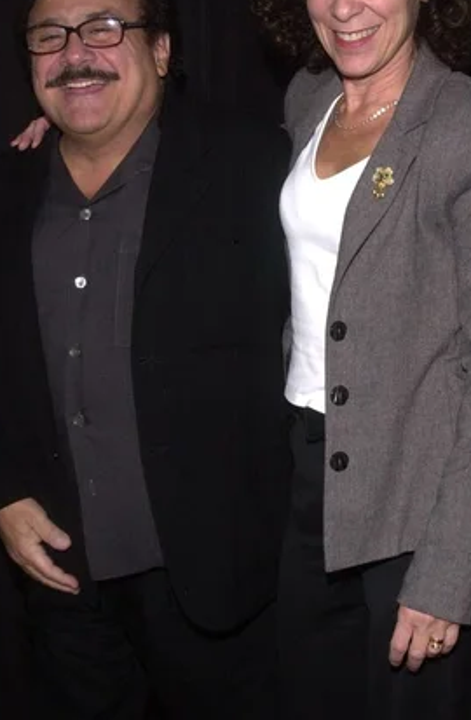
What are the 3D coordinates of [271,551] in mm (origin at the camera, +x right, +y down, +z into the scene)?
(62, 332, 2078)

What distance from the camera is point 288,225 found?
1825 millimetres

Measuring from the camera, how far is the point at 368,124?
179cm

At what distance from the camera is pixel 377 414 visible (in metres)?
1.72

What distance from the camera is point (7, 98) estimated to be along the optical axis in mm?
2314

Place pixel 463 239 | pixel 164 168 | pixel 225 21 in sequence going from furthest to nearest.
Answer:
1. pixel 225 21
2. pixel 164 168
3. pixel 463 239

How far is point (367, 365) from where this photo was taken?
170cm

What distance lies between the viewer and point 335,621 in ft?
6.52

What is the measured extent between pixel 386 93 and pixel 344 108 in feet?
0.31

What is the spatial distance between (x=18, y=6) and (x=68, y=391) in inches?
31.3

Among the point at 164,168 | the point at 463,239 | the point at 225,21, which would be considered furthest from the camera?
the point at 225,21

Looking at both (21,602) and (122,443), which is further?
(21,602)

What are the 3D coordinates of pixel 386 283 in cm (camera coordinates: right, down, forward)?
(21, -11, 167)

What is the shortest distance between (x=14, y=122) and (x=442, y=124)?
1.02 meters

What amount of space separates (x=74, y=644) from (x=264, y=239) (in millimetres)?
825

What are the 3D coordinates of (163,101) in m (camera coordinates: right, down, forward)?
(-0.12, -0.44, 2.03)

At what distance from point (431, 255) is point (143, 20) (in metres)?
0.69

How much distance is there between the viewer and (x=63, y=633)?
7.18ft

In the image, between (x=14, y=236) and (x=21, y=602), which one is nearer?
(x=14, y=236)

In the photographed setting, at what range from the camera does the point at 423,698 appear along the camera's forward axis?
183 centimetres

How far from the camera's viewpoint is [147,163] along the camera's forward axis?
77.2 inches

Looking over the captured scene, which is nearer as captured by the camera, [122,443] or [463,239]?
[463,239]

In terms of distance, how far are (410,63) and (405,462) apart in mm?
598
